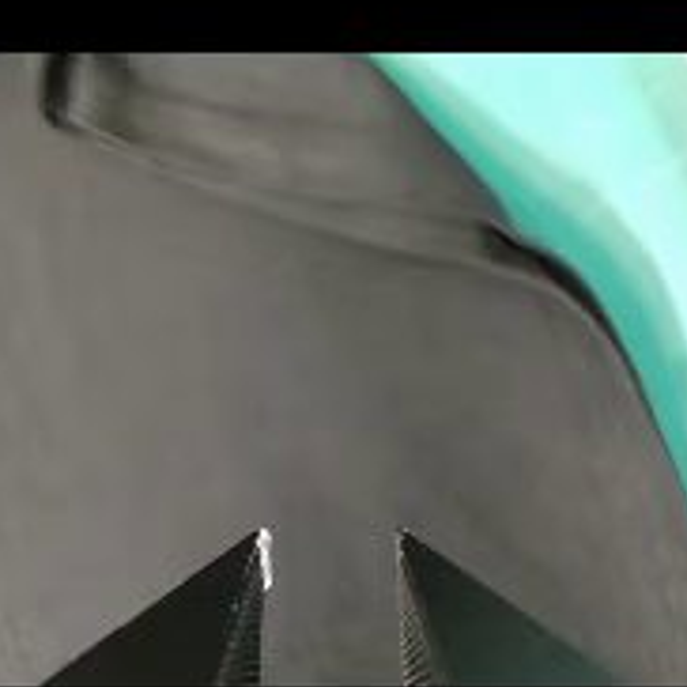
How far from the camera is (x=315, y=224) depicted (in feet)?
1.037

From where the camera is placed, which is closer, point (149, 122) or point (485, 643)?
point (485, 643)

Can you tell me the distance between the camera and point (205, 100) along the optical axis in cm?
32.5

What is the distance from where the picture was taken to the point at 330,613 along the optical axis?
1.064 feet

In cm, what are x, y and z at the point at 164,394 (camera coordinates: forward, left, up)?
(34.1, 7.1, -2.0)

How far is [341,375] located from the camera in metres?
0.314

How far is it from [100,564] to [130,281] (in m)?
0.117

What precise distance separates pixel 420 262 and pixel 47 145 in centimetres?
16.8

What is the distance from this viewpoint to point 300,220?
31.8 cm

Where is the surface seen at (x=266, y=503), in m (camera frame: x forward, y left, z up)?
(0.328, 0.030, -0.062)

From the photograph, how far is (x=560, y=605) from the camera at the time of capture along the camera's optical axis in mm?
286

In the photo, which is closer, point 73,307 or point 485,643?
point 485,643

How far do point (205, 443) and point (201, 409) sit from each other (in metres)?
0.013

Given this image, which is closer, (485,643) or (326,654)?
(485,643)

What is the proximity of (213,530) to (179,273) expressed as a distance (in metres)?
0.102

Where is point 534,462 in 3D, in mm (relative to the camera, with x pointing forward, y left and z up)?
(294, -64, -40)

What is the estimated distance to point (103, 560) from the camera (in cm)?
34.5

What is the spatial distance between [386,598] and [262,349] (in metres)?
0.103

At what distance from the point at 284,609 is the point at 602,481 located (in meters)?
0.131

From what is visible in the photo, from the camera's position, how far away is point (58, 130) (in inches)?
14.08

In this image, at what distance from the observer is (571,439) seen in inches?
11.50
